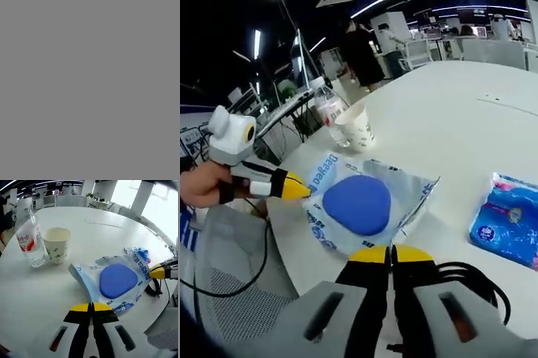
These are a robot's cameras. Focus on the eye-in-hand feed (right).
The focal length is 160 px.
Q: The spot at pixel (421,140) vs the spot at pixel (370,200): is the first one farther from the camera?
A: yes
Q: Work out how much farther the spot at pixel (314,87) lies from the camera than the spot at pixel (490,147) does. Tell me briefly.
A: About 9.6 centimeters.
Q: what depth is the spot at pixel (405,249) at
Answer in a sentence.
A: It's 9.5 centimeters away.
Q: What depth does the camera see the spot at pixel (446,94) at? Answer in a sentence.
A: That's 36.2 centimeters.
Q: How far back from the lens is the spot at pixel (353,128)? Tell me briefly.
A: About 28.1 centimeters.
Q: If you stretched a string from the spot at pixel (370,200) straight to the spot at pixel (405,249), how long would it be? Tell me briefly.
A: Looks like 8.9 centimeters.
Q: Using depth, how far is the spot at pixel (353,128) from the spot at pixel (446,94)? Tell me briefly.
A: 31.6 centimeters or so.
